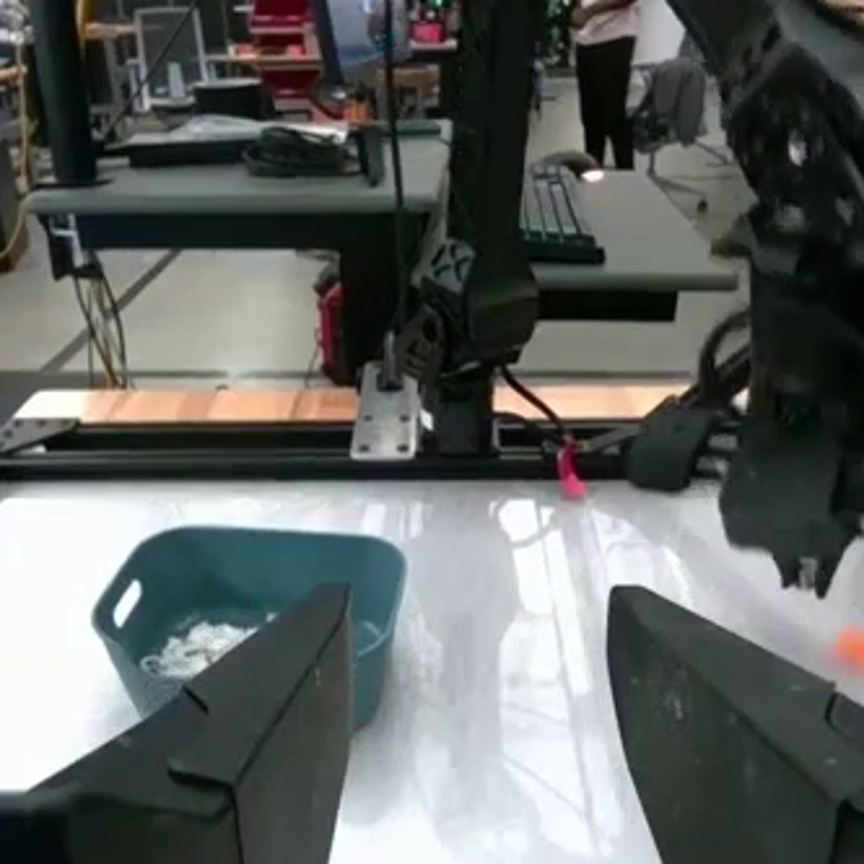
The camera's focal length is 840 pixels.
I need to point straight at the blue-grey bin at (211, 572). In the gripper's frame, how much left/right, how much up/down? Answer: 12.5cm to the left, then 16.4cm down.
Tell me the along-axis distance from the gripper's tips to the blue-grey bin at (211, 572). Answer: 34.3cm.
